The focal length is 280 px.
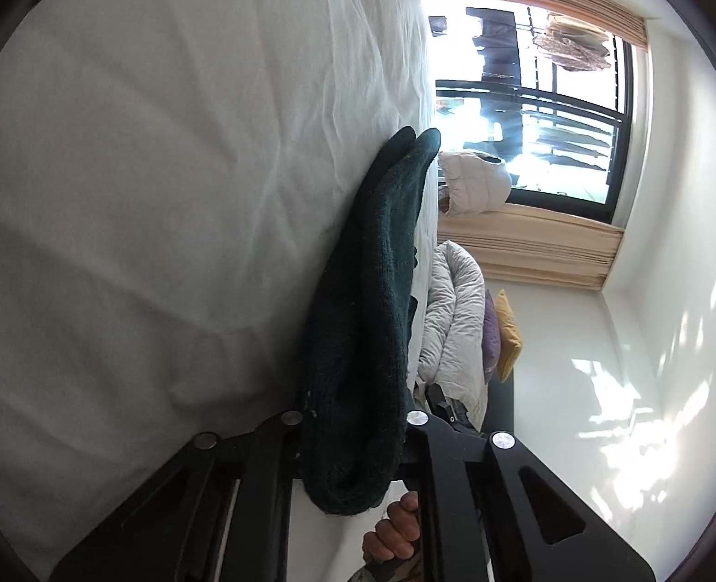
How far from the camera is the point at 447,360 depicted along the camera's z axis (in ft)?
3.454

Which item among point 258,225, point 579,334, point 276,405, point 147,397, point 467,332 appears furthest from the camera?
point 579,334

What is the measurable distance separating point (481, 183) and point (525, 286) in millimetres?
1213

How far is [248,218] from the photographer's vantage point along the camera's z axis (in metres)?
0.093

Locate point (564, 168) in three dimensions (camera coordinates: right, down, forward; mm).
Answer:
(2142, -1260, 2106)

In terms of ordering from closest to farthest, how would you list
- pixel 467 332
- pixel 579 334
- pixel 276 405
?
pixel 276 405 → pixel 467 332 → pixel 579 334

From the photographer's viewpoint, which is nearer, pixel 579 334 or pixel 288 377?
pixel 288 377

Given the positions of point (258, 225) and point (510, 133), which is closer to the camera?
point (258, 225)

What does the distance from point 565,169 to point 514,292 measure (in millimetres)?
1460

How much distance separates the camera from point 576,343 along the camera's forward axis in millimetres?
1823

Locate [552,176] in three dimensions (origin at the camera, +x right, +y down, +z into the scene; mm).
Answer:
(2002, -1166, 2189)

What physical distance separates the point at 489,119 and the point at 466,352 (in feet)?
8.240

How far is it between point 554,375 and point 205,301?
2336 mm

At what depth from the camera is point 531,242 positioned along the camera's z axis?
2059 mm

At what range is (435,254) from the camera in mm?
1407

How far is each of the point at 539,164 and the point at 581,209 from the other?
2.291 feet

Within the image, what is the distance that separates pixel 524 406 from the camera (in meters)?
1.599

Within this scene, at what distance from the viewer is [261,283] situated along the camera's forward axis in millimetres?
106

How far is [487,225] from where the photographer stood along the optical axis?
207.5 centimetres

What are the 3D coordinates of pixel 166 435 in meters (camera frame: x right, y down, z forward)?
(-0.058, 0.044, 0.062)

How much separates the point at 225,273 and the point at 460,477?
9.4cm

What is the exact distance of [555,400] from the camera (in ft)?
5.102

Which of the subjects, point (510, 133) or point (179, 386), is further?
point (510, 133)
